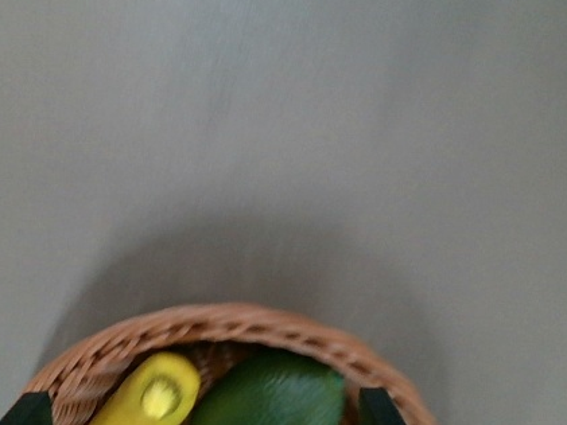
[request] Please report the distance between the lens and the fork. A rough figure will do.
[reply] Not in view.
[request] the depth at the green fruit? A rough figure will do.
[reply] Approx. 240 millimetres.
